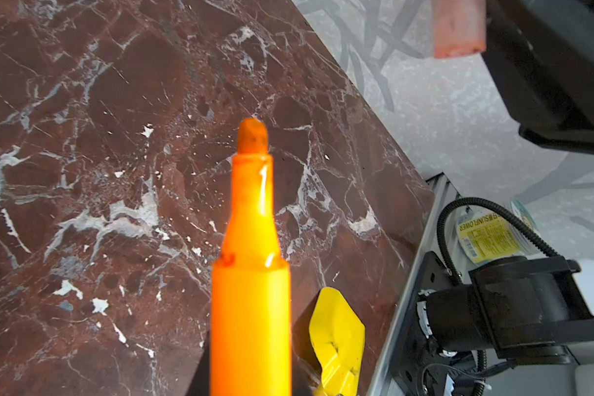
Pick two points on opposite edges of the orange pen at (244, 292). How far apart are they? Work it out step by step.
Real size ≈ 1.5 cm
Edges: (211, 292), (289, 292)
Size in the image = 289 - 211 = 78 px
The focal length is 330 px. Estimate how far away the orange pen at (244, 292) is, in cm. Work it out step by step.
Depth = focal length · real size / size in the image = 330 · 1.5 / 78 = 6.3 cm
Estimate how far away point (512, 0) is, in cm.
9.9
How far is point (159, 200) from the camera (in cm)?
27.8
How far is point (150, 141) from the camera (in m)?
0.30
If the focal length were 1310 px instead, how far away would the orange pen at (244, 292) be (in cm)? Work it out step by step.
Depth = focal length · real size / size in the image = 1310 · 1.5 / 78 = 25.2 cm
